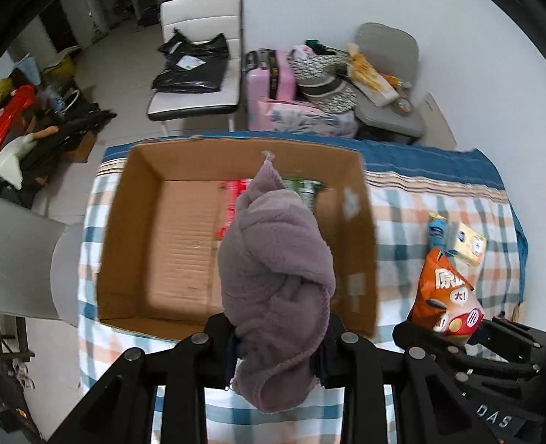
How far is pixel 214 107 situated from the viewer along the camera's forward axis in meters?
0.91

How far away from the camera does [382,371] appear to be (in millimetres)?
60

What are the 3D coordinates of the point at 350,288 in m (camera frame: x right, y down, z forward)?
(0.118, 0.100, 0.319)

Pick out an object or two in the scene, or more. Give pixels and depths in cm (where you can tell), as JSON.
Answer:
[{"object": "grey chair", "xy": [16, 258]}, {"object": "mauve fleece cloth", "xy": [276, 280], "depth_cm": 8.0}, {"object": "pink suitcase", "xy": [271, 80], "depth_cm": 94.1}, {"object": "open cardboard box", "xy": [182, 236], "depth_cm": 36.5}]

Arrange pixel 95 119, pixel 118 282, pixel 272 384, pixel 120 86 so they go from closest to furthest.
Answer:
pixel 272 384
pixel 118 282
pixel 95 119
pixel 120 86

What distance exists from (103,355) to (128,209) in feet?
0.92

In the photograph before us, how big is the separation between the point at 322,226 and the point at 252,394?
0.34 m

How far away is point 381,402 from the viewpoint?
0.04 metres

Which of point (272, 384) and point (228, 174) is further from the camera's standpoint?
point (228, 174)

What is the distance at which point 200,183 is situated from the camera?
399mm

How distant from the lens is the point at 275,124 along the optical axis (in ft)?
3.54

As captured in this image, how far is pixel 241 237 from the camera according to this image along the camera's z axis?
8.3 cm

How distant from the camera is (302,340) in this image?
7.5 cm

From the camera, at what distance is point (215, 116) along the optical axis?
142.9 cm

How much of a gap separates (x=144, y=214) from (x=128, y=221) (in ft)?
0.17

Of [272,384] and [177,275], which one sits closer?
[272,384]

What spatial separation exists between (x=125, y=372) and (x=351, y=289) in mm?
319

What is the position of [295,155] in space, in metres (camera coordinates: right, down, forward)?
(0.035, -0.102, 0.337)
